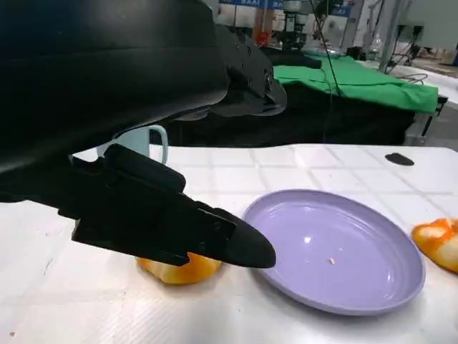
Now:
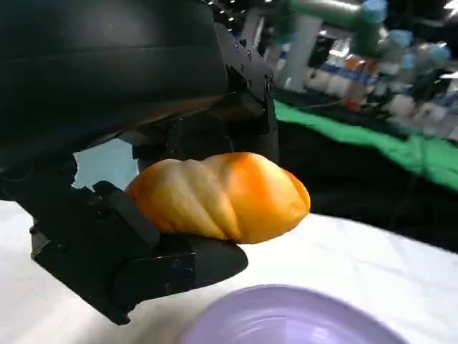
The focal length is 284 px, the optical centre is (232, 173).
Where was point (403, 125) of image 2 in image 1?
[315, 51]
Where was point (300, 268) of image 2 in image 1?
[278, 182]
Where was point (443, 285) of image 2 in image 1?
[361, 167]
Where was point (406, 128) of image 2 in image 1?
[317, 54]
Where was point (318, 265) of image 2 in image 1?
[287, 178]
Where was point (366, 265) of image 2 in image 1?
[315, 169]
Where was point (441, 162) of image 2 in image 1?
[348, 80]
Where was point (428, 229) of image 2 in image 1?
[349, 134]
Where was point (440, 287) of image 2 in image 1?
[359, 168]
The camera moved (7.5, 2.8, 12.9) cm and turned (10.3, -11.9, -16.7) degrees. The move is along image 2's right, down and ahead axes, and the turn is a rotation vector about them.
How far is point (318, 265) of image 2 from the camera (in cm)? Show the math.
Match in image 1: (287, 178)
Lens distortion: small
Corrected for the turn = (287, 178) rotated by (-10.3, 11.9, 16.7) degrees = (341, 258)
Shift in x = 341 − 318 = 23 px
Pixels from centre = 341 − 232 = 109 px
Depth = (focal length × move right − pixels from centre × move ahead) ÷ shift = (284 × 7.5 − 109 × 12.9) ÷ 23 = (2130 − 1406.1) ÷ 23 = 723.9 ÷ 23 = 31.5 cm
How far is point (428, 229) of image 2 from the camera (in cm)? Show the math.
Match in image 1: (349, 134)
Lens distortion: small
Corrected for the turn = (349, 134) rotated by (-10.3, 11.9, 16.7) degrees = (425, 232)
Shift in x = 425 − 428 = -3 px, too small to triangulate
Depth by eye ≈ 64.6 cm
